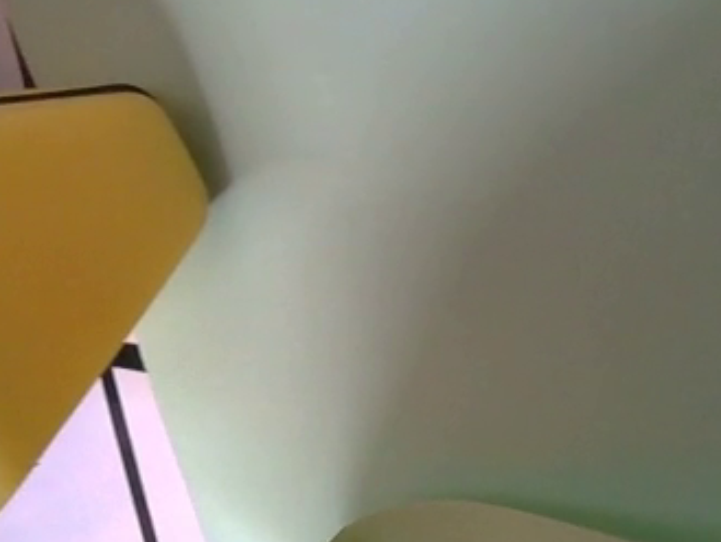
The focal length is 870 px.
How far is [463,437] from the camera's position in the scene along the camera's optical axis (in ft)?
0.269

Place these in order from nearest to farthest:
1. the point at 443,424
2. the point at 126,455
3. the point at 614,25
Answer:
the point at 614,25 → the point at 443,424 → the point at 126,455

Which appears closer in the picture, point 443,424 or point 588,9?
point 588,9

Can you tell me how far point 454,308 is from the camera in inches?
3.09

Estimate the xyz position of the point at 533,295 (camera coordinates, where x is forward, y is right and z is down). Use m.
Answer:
(0.073, 0.014, 0.002)

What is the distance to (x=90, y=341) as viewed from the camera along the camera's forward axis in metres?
0.078

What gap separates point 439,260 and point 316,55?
22 millimetres

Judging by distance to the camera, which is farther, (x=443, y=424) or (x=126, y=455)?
(x=126, y=455)

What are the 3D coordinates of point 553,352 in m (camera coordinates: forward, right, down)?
(0.073, 0.016, 0.007)

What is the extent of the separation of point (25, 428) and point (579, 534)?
0.160 feet

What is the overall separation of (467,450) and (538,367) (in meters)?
0.013

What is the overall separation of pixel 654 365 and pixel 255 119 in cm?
4.5

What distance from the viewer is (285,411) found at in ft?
0.322

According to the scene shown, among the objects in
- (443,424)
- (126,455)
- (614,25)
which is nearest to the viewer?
(614,25)

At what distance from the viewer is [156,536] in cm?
12.7

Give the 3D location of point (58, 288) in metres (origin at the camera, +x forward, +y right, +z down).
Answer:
(0.076, -0.027, 0.002)

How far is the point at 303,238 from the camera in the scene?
0.088 meters

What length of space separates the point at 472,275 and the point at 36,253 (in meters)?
0.038

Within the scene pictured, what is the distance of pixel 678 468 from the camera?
0.226 ft

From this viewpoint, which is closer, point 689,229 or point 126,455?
point 689,229

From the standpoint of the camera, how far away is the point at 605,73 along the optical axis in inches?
2.51

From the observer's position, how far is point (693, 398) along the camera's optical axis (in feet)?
0.218
